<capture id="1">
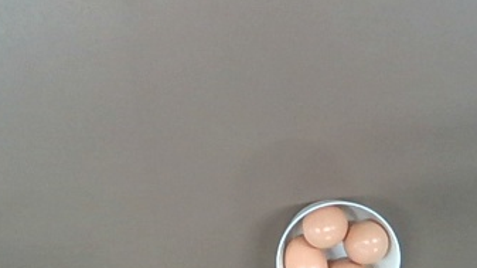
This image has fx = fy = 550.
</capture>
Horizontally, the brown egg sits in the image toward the right.
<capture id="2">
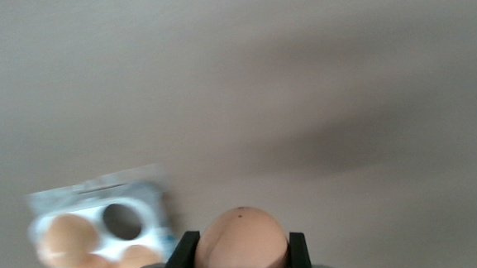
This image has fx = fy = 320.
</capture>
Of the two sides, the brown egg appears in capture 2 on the left.
